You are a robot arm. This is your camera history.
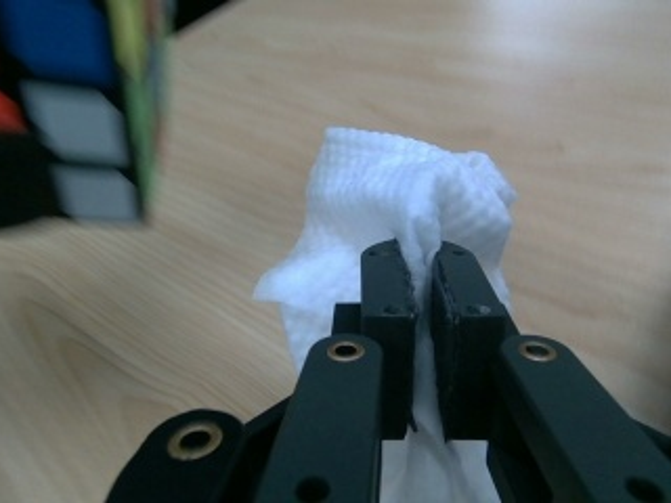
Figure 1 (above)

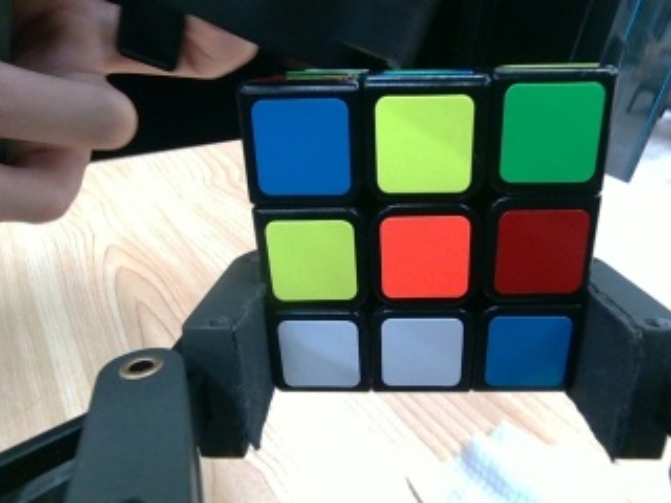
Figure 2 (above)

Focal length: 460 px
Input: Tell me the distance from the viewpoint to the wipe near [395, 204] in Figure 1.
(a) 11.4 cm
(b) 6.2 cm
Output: a
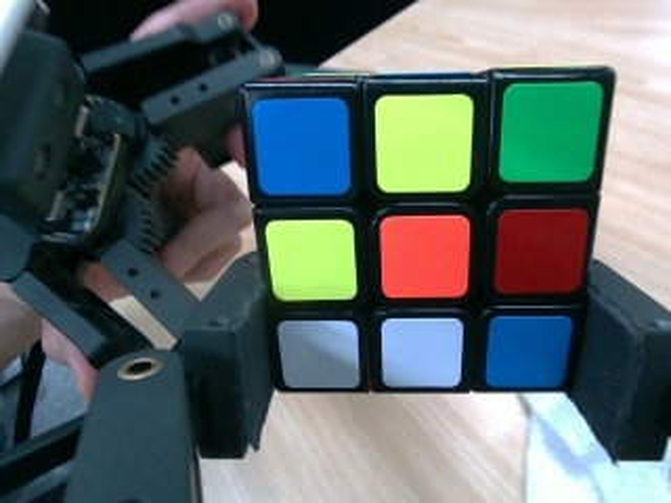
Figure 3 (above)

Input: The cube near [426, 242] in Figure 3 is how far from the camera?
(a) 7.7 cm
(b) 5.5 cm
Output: a
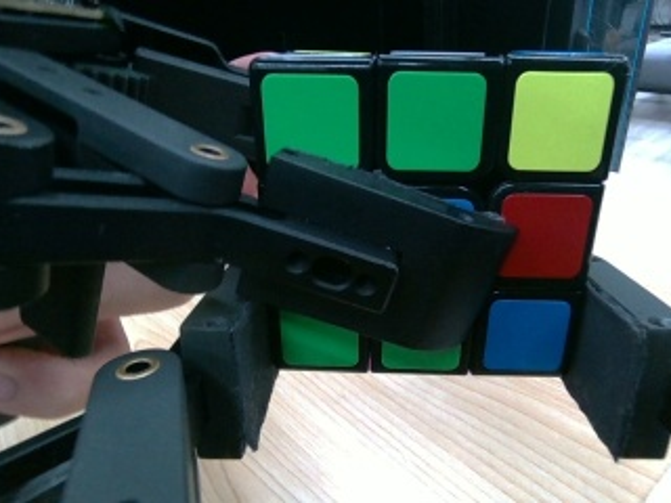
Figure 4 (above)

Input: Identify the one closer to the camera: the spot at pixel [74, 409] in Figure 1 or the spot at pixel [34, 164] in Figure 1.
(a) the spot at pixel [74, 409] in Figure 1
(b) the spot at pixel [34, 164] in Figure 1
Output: b
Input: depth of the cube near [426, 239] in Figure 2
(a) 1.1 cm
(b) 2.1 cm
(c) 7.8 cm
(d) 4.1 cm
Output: c
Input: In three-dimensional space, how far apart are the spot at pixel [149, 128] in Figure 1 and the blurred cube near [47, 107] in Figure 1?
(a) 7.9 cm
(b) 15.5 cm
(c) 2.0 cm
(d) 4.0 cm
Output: c
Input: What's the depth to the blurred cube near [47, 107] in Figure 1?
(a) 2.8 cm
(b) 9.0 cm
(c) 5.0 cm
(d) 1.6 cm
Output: b
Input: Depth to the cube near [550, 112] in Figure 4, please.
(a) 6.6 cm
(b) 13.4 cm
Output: a
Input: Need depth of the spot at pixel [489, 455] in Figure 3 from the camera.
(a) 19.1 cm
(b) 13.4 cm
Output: a
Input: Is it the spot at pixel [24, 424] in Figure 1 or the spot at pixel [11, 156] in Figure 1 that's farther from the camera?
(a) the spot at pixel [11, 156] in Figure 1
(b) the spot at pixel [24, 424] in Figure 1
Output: b
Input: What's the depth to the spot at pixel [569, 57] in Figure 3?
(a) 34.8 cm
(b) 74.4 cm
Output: a
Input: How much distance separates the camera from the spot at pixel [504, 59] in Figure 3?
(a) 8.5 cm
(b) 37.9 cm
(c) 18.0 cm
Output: b
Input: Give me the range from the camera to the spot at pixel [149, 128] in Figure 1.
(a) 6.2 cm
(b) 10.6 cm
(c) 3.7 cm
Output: b
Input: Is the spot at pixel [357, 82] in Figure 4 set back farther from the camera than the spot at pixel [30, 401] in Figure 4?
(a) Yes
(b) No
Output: b
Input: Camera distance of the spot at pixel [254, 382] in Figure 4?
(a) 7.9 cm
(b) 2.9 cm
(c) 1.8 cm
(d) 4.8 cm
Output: a
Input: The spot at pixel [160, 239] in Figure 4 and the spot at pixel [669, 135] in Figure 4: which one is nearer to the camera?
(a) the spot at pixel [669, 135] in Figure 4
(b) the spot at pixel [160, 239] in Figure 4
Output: b
